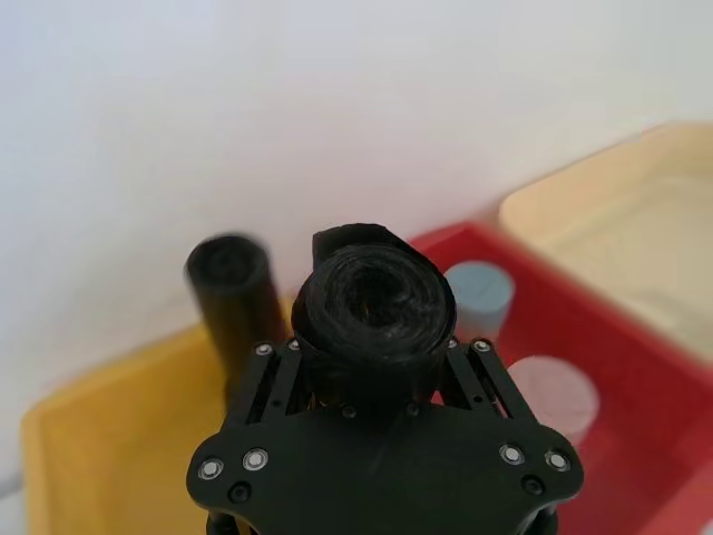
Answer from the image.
(1) I want to know how far the surface at x=567, y=177 is from the spot at x=373, y=305. Report lengths in millimeters. Just the number.
Solution: 417
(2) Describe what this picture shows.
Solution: A black gripper holds a rolled-up black item above yellow, red and cream bins, with a dark cylinder and a few round-topped objects in them, against a pale wall.
(3) what is distance of the spot at x=373, y=305 to the camera
Report lengths in millimeters. Just the number.
Solution: 133
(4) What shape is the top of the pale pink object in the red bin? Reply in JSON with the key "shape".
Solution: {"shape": "round"}
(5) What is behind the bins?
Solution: A plain whitish wall
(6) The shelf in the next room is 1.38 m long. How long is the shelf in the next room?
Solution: The shelf in the next room is 1.38 m long.
(7) What's the distance between the surface at x=246, y=83 and the surface at x=35, y=75 (millimeters)? Just the number.
Solution: 96
